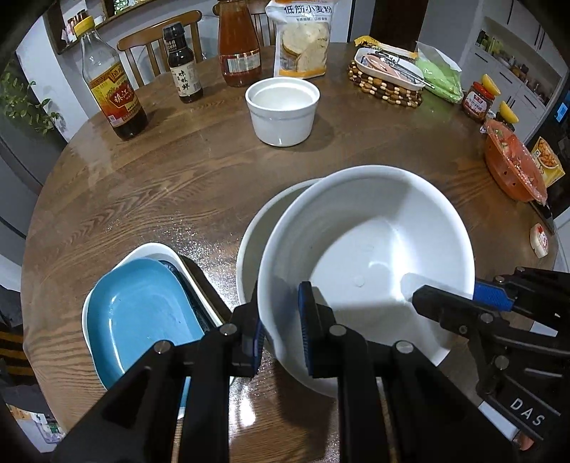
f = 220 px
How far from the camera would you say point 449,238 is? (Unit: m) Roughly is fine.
0.10
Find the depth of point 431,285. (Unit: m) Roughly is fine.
0.11
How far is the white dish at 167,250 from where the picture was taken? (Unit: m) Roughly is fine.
0.17
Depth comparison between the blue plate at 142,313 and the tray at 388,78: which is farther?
tray
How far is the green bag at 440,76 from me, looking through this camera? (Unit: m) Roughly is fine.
0.30
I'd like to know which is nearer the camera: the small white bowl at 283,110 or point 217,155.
small white bowl at 283,110
